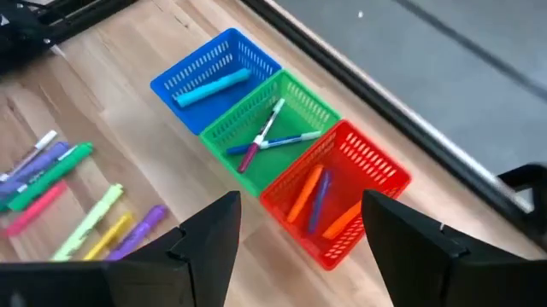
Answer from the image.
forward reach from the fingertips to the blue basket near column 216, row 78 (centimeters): 36
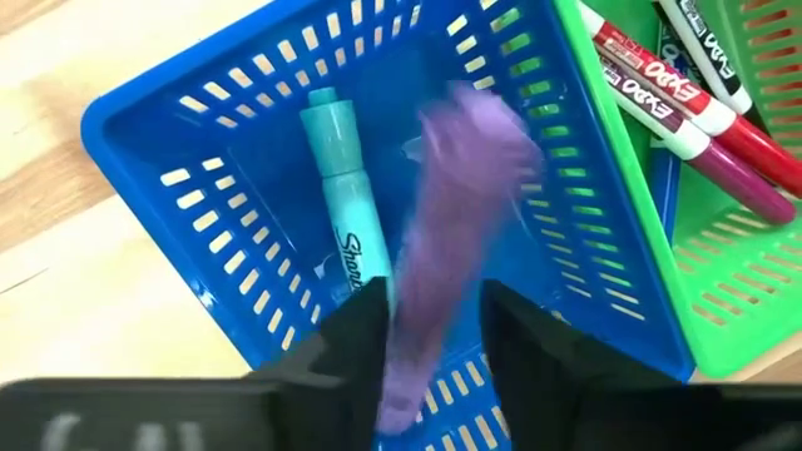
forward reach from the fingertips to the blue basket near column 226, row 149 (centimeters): 4
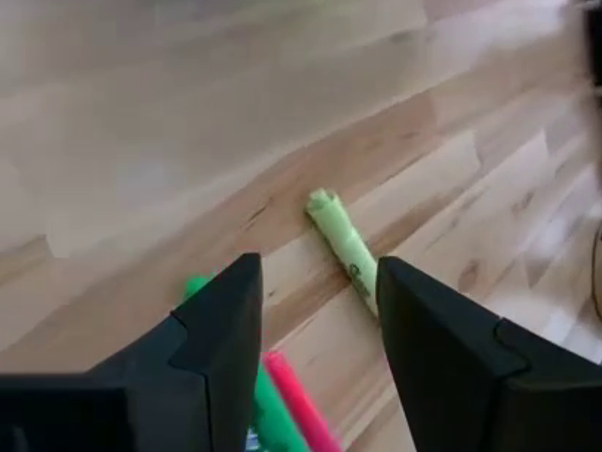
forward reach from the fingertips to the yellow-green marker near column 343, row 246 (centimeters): 15
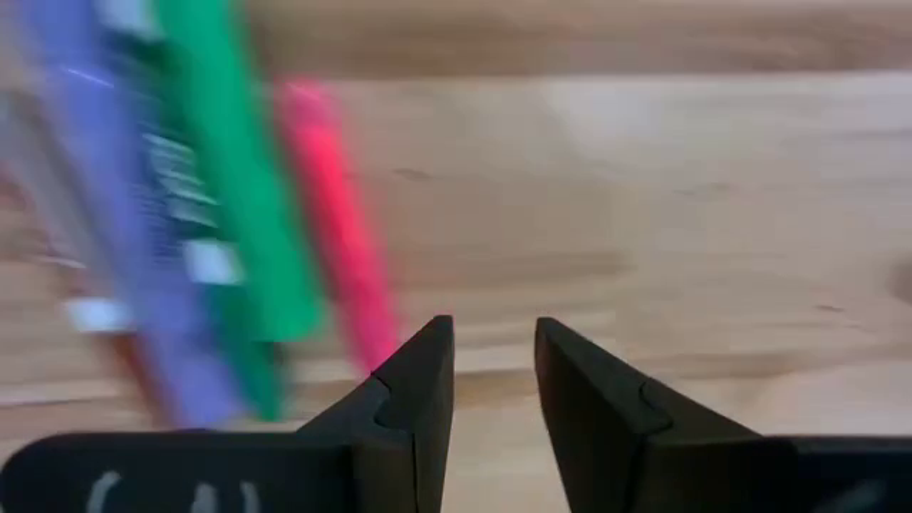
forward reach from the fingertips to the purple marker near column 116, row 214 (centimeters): 1
